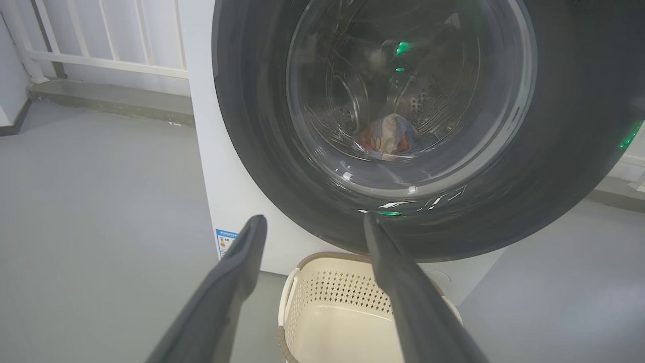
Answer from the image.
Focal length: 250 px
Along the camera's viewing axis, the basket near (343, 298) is 56.7 cm out.
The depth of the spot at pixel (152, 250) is 62.6 cm.
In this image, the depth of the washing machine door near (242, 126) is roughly 36.2 cm.
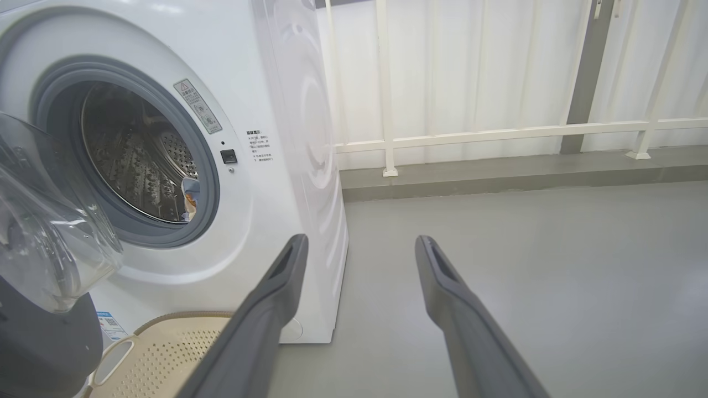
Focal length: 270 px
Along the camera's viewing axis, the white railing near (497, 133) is 129.2 cm out.
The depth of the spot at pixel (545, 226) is 96.8 cm.
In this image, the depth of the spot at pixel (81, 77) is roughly 38.8 cm.
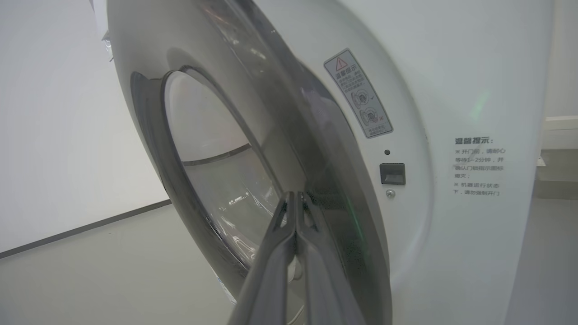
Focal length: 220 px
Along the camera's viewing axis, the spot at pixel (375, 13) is 16.2 cm out.
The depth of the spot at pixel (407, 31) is 15.3 cm.
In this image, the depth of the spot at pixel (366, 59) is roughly 17.7 cm.
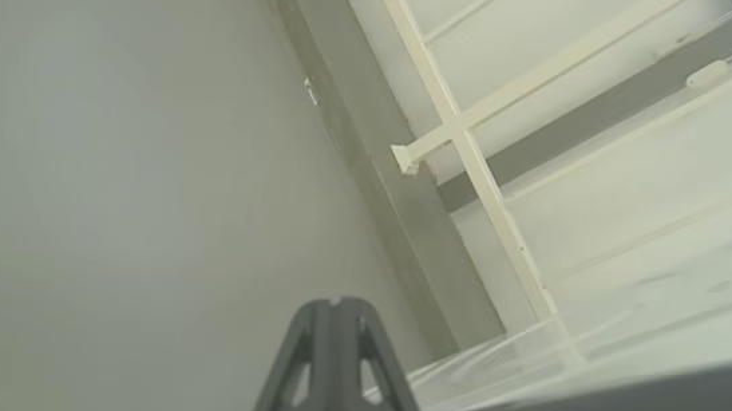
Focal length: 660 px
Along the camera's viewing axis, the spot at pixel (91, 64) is 99.9 cm out.
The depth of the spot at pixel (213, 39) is 130.1 cm.
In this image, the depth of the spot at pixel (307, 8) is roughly 147.4 cm.
